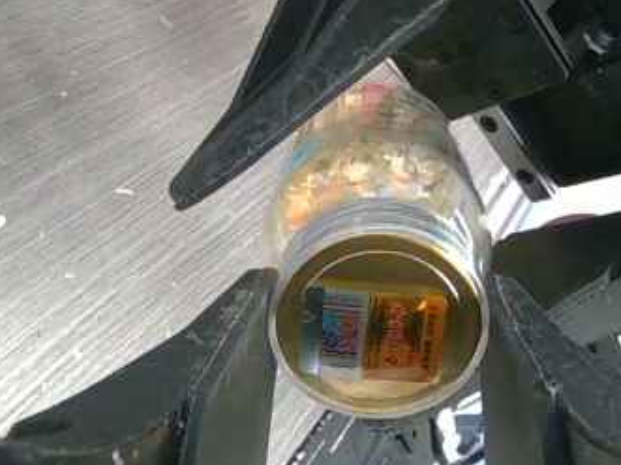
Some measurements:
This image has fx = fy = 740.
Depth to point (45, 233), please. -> about 12.4 in
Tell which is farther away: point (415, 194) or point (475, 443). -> point (475, 443)
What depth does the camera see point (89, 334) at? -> about 12.8 in
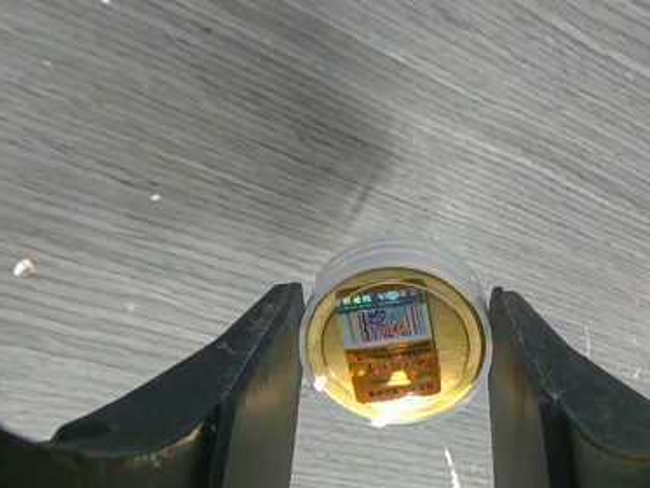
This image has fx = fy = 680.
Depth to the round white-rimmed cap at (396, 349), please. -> about 5.4 in
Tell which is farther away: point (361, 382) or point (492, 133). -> point (492, 133)
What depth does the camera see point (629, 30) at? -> about 6.7 in
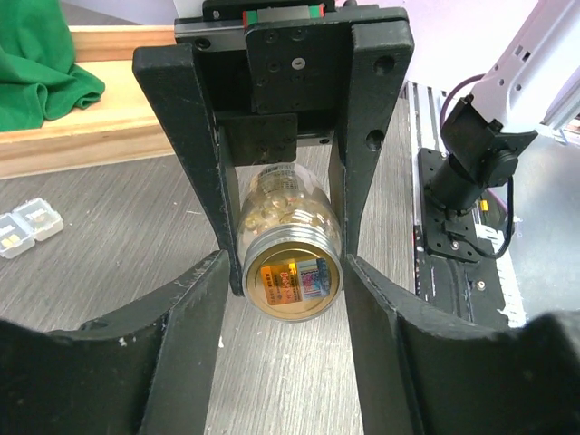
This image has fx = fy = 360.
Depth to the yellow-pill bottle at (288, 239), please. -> about 5.3 in
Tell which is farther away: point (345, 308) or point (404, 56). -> point (345, 308)
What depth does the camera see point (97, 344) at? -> about 1.8 in
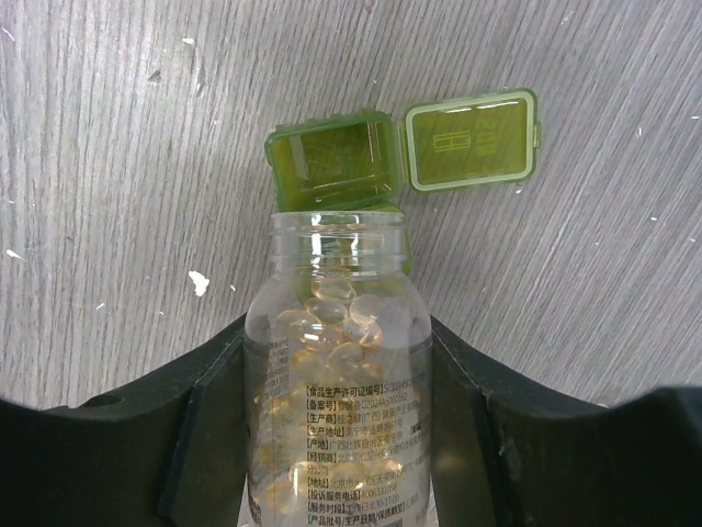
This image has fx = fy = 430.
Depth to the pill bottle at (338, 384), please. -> about 3.8 in
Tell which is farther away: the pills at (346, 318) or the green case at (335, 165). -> the green case
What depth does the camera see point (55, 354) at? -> about 6.5 in
